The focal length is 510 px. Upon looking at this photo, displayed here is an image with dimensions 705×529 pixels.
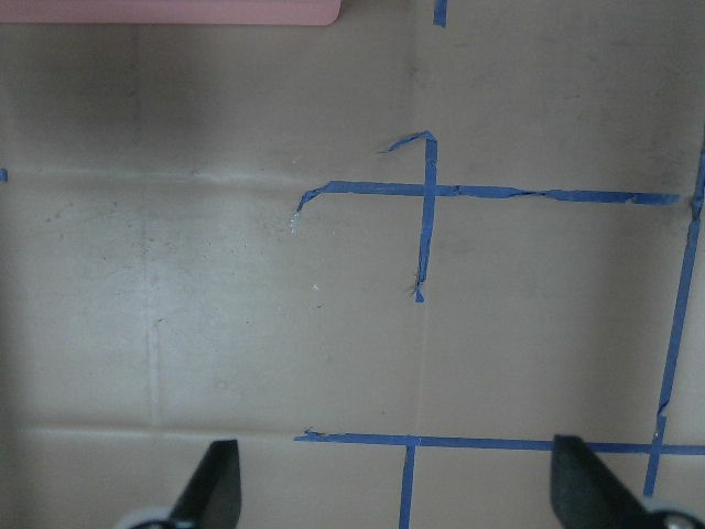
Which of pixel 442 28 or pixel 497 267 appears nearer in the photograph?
pixel 442 28

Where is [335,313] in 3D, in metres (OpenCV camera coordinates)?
(-0.018, 0.045, 0.473)

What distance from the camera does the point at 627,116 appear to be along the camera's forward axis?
437mm

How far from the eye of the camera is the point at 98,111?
17.27 inches

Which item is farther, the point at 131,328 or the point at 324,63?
the point at 131,328

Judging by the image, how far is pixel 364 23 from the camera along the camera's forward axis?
0.42 meters

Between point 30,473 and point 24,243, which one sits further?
point 30,473

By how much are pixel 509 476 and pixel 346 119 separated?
1.231ft

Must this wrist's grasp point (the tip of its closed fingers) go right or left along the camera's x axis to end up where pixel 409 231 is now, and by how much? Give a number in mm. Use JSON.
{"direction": "right", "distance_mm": 37}

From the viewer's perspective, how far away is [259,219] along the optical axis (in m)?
0.46

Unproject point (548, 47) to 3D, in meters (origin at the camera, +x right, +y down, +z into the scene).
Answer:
(0.161, -0.181, 0.426)

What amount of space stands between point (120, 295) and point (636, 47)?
499mm

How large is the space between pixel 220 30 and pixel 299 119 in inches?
3.77

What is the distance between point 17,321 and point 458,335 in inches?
16.24

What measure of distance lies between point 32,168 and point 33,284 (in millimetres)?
106

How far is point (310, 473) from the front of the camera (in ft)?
1.66

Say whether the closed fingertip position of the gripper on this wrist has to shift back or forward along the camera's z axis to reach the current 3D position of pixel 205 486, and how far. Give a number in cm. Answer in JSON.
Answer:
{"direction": "back", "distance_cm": 4.1}

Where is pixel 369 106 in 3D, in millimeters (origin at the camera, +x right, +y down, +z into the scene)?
(13, -135, 437)

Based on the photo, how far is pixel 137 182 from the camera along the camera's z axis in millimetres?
451

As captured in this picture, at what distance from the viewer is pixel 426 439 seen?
498mm

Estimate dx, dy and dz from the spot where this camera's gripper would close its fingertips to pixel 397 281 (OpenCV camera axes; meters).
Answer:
(0.027, -0.042, 0.307)

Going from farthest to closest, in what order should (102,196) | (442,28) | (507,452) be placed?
1. (507,452)
2. (102,196)
3. (442,28)

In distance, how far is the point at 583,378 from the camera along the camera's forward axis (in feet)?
1.59

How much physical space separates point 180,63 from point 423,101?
0.681 ft

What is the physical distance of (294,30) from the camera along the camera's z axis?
16.70 inches

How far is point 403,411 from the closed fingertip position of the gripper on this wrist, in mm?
344

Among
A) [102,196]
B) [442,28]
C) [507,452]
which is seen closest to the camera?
[442,28]
